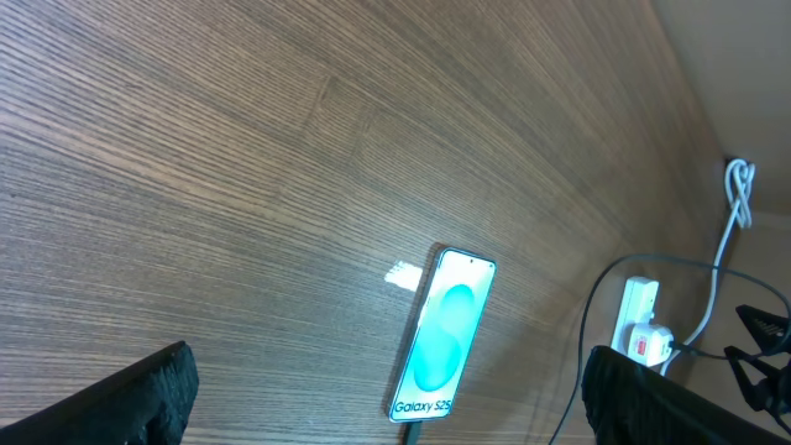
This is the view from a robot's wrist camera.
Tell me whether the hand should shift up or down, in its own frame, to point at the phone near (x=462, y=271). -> down
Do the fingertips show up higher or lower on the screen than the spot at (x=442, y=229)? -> lower
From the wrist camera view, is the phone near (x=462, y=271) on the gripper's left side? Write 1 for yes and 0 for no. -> 0
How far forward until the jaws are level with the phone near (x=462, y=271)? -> ~0.21 m
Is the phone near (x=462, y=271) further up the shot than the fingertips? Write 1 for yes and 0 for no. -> 1
